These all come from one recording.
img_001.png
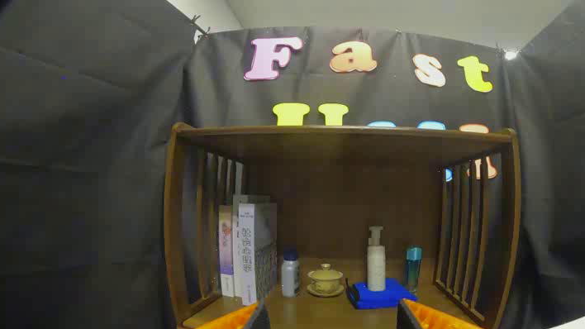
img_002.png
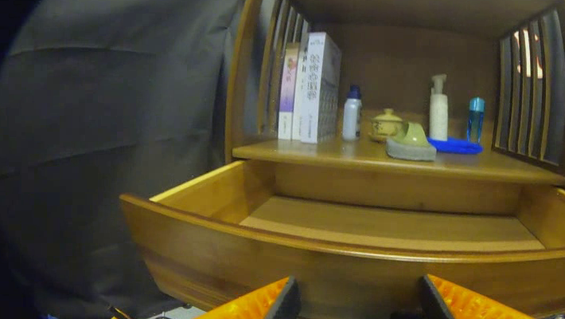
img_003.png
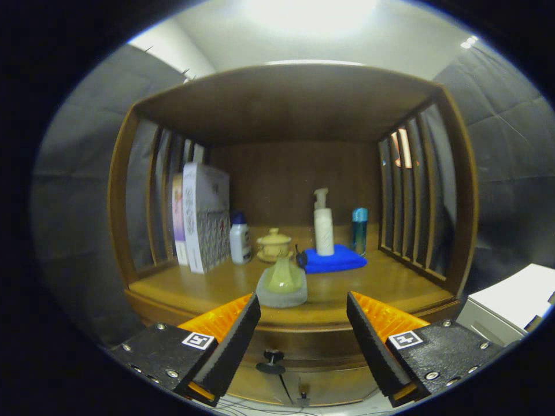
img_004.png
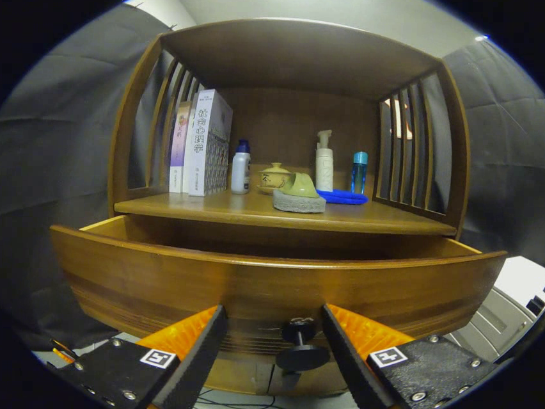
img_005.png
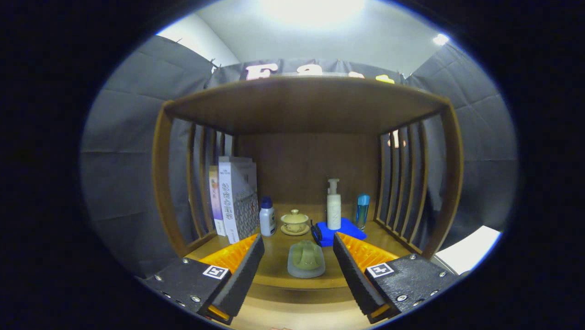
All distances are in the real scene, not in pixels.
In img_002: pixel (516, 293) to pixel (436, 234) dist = 9.4 inches
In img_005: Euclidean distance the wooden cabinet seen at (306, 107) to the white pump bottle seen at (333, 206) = 12.4 inches
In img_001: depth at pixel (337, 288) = 20.7 inches
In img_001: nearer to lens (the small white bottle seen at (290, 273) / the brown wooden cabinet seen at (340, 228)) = the small white bottle
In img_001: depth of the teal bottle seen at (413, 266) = 20.3 inches
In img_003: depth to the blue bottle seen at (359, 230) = 16.0 inches
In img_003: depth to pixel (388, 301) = 7.9 inches
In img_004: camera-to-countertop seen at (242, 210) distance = 10.6 inches
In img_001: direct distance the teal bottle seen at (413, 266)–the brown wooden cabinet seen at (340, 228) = 8.7 inches
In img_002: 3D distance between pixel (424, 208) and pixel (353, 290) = 13.4 inches
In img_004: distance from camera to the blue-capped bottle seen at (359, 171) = 18.8 inches
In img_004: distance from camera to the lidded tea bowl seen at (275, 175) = 18.0 inches
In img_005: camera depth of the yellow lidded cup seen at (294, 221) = 15.2 inches
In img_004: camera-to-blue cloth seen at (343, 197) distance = 16.7 inches
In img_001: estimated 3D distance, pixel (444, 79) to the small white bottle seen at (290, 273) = 53.6 inches
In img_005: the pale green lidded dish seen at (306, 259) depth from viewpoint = 8.8 inches
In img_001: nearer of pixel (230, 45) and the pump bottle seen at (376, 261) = the pump bottle seen at (376, 261)
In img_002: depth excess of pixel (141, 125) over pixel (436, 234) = 15.8 inches
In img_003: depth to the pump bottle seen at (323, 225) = 16.9 inches
